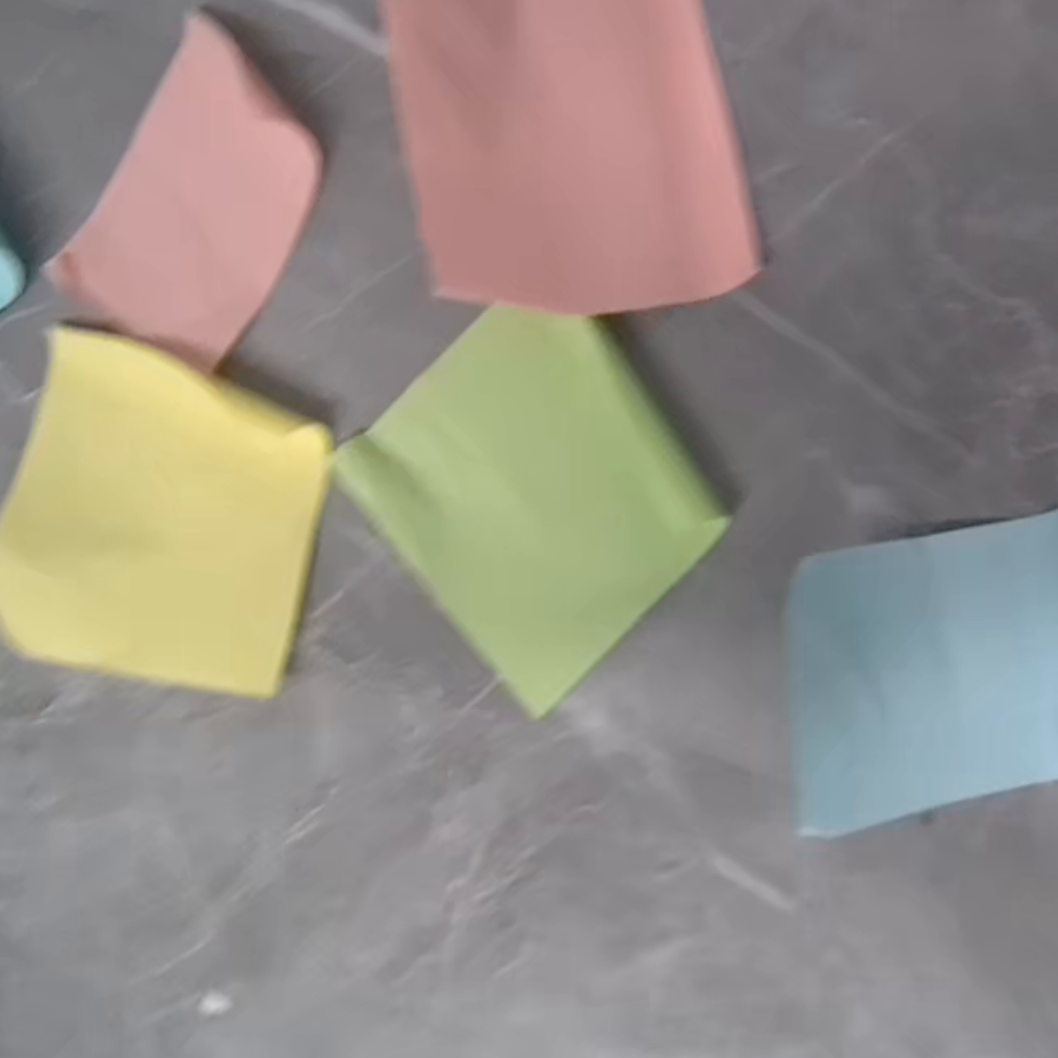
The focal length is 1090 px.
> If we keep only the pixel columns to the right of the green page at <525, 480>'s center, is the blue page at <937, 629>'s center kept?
yes
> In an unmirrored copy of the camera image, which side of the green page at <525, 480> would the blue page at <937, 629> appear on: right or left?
right
